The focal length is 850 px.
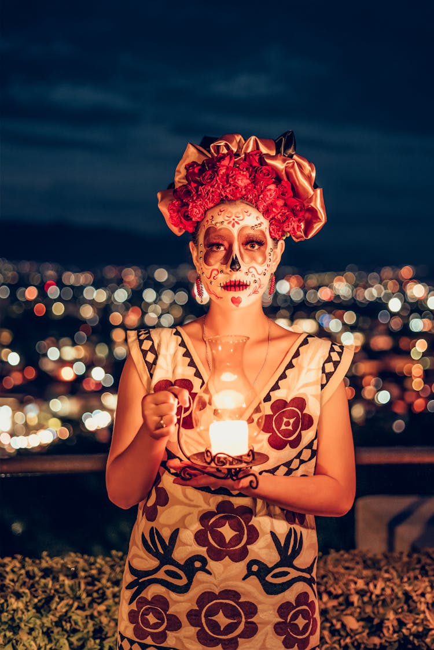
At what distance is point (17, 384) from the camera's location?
201ft

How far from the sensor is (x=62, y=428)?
158 ft

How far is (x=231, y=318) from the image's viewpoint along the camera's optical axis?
3105 mm

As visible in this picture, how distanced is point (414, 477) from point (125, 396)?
284 centimetres

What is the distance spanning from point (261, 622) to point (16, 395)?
55895 mm

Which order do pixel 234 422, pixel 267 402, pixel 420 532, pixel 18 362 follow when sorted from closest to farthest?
pixel 234 422, pixel 267 402, pixel 420 532, pixel 18 362

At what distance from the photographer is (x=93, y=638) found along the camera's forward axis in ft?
14.5

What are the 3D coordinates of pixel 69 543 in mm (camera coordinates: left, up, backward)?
(899, -1337, -5195)

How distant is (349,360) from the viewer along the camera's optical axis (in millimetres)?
3066

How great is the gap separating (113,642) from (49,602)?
1.35 ft

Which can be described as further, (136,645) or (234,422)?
(136,645)

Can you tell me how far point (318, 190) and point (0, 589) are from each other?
2867mm

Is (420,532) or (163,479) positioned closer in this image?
(163,479)

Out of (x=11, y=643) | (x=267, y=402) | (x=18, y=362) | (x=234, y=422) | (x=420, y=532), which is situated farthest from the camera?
(x=18, y=362)

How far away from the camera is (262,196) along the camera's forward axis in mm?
3031

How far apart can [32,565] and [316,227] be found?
267cm

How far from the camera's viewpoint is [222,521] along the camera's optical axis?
9.53 feet

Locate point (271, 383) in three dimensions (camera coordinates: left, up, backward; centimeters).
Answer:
(-19, -21, -301)

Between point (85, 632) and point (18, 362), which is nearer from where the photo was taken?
point (85, 632)

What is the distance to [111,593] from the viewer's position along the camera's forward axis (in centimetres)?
451

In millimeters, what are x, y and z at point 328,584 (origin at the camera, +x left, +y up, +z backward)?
(-596, -1385, -4531)

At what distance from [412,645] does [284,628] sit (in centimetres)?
172

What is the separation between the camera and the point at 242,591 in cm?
289
